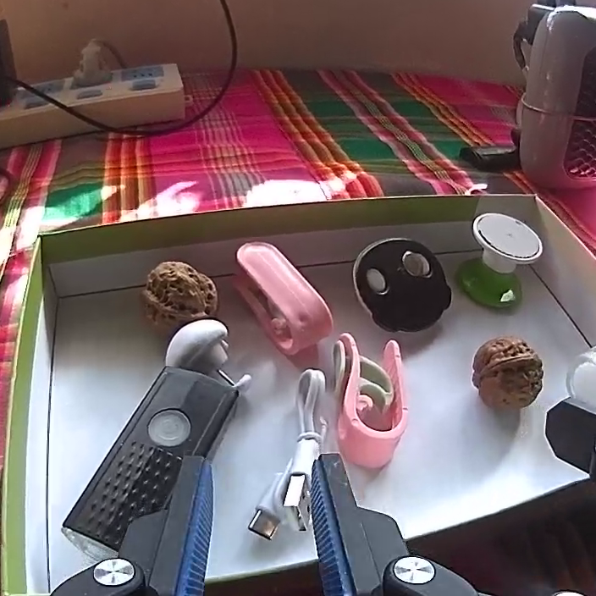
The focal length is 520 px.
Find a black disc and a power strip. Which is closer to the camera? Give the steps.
Black disc: pixel (400, 284), depth ≈ 20.8 cm
Power strip: pixel (39, 110), depth ≈ 33.4 cm
Comparison: 20.8 < 33.4
Closer: black disc
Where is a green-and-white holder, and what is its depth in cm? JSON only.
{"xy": [499, 259], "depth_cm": 21.3}
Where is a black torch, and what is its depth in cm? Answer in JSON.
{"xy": [149, 456], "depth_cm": 14.5}
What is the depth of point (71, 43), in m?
0.407
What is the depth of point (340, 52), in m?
0.463
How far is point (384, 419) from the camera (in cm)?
17.1
